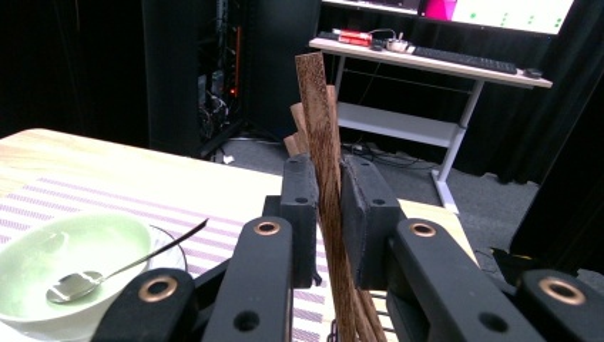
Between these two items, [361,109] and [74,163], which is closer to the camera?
[74,163]

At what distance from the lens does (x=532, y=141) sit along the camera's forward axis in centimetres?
190.1

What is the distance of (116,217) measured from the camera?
1.009 feet

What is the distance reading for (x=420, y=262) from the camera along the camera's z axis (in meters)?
0.060

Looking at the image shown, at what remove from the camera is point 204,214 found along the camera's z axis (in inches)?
17.04

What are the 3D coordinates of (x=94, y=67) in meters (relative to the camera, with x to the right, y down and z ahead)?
(-0.869, -0.436, 1.294)

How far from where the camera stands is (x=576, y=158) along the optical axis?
3.453ft

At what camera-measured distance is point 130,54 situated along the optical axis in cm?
125.7

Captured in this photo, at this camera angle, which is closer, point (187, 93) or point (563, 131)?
point (187, 93)

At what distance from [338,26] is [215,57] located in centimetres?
74.3

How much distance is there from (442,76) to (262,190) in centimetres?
159.1

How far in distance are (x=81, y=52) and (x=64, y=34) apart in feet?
0.295

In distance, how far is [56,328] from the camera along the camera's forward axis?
0.726 ft

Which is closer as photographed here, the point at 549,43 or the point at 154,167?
the point at 154,167

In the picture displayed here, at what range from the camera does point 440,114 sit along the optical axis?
1.856 m

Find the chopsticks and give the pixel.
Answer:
[318, 107]

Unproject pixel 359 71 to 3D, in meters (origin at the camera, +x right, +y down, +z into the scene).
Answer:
(0.342, -0.577, 1.801)

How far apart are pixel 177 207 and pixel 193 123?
4.044 feet
